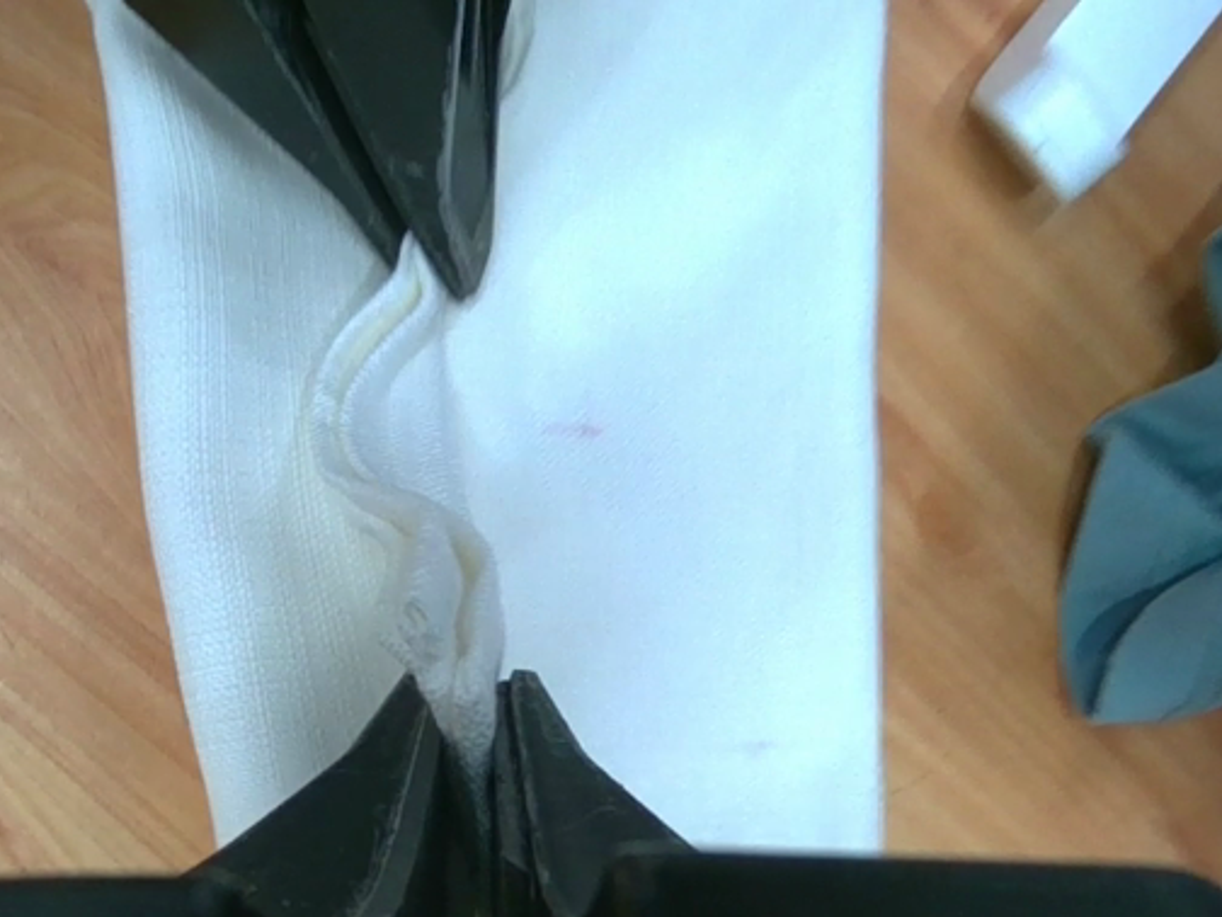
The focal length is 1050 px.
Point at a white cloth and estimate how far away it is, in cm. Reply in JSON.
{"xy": [534, 479], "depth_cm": 21.4}
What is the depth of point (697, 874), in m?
0.034
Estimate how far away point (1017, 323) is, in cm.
24.7
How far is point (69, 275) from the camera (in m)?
0.191
